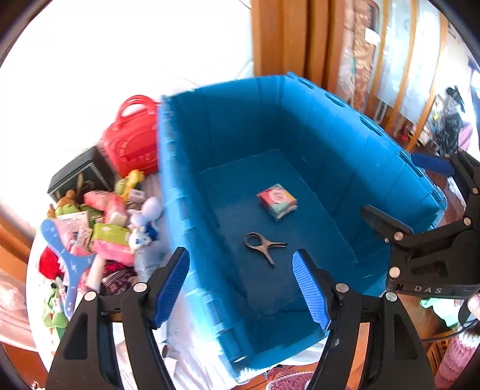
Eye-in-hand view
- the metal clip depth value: 43.3 cm
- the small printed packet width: 7.5 cm
